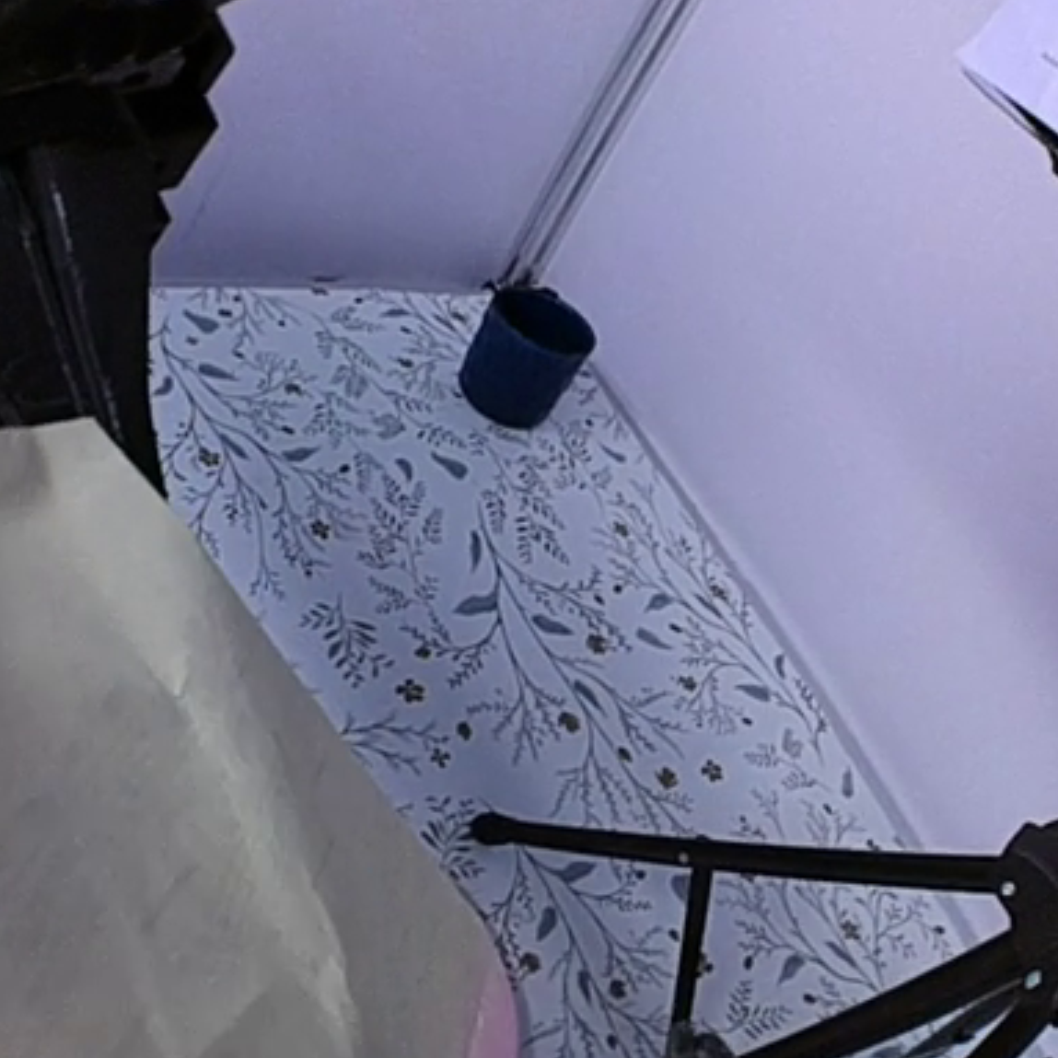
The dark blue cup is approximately 8.4 cm in width.
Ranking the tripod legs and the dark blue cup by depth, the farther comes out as the dark blue cup.
